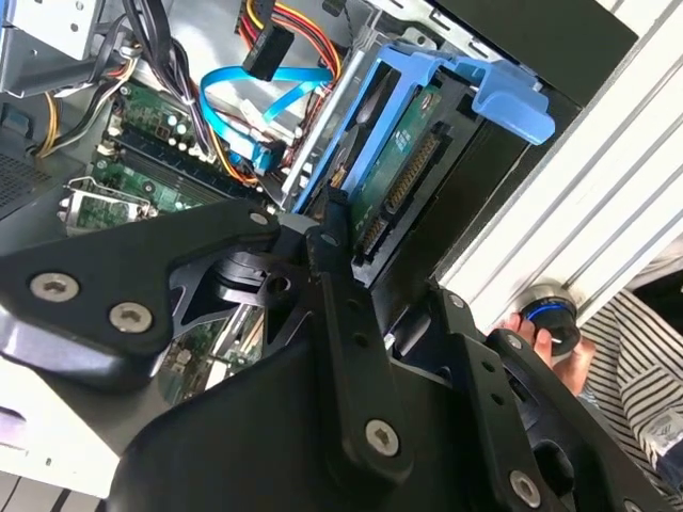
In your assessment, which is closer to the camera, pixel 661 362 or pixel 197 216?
pixel 197 216

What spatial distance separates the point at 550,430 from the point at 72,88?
31.6 centimetres

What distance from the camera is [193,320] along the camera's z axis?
0.322 ft

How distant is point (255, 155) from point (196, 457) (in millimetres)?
154

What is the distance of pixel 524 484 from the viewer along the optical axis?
0.067m

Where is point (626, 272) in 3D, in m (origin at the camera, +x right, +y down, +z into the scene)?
(0.313, 0.020, 0.456)

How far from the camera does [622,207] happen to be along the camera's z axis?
0.417 m

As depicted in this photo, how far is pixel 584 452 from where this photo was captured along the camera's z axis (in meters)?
0.089

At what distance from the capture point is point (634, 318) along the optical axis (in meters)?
0.684

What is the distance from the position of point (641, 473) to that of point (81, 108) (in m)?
0.425

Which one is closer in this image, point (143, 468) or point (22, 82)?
point (143, 468)

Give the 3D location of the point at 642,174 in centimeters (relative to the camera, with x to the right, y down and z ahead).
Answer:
(29.0, -7.6, 40.1)

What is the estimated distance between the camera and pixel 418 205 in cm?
11.7

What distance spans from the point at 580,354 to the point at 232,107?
17.16 inches

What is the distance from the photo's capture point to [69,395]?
0.199 feet

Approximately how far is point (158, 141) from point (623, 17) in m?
0.396

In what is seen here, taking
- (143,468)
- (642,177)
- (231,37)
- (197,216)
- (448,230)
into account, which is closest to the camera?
(143,468)

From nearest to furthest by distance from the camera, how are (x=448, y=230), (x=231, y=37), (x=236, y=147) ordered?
(x=448, y=230) → (x=236, y=147) → (x=231, y=37)

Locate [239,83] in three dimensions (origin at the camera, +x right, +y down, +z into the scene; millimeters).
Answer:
(-85, -145, 358)

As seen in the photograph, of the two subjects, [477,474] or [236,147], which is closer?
[477,474]

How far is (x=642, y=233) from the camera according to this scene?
43.1 centimetres

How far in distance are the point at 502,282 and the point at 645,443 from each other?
1.452ft

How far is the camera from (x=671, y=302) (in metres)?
0.680
